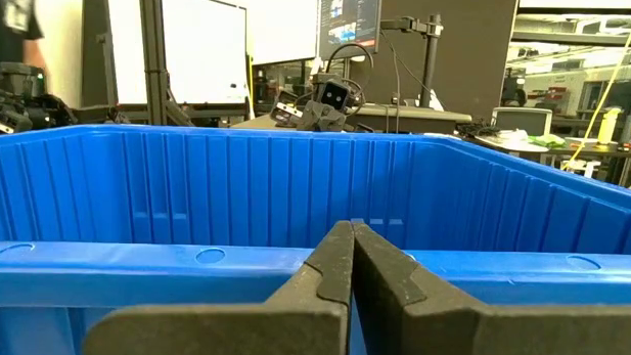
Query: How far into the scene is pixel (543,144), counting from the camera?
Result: 7.6 ft.
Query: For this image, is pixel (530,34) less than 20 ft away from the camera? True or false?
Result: True.
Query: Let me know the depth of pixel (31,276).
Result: 0.3 ft.
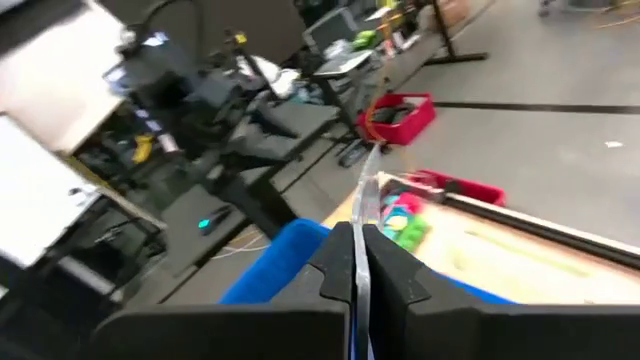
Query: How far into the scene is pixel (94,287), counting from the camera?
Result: 9.2 ft.
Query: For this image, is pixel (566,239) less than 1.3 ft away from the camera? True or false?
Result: False.
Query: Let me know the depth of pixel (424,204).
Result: 2.9 ft.
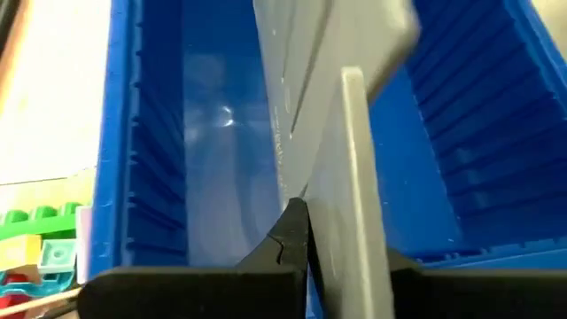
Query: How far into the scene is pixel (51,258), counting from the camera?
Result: 1.0 ft.
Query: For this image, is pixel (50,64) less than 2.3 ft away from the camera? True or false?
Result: True.
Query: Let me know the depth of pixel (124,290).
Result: 0.1 ft.
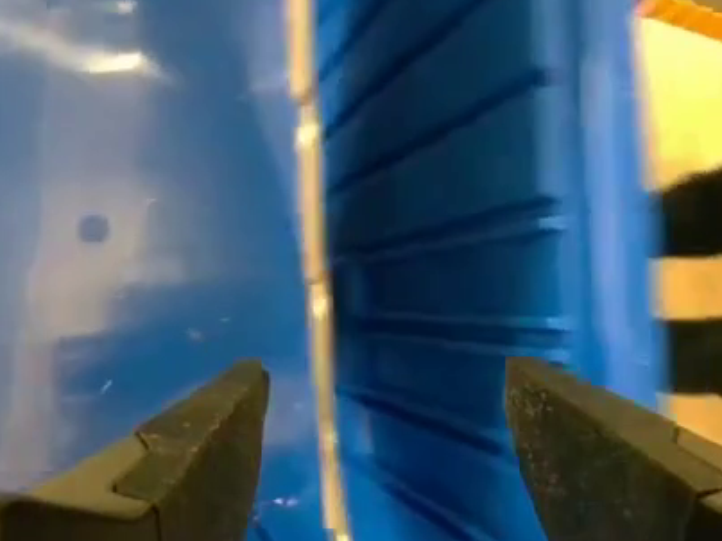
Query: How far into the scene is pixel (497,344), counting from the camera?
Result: 0.5 ft.
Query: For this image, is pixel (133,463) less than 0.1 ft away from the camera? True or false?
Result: False.
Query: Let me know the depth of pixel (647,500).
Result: 0.2 ft.
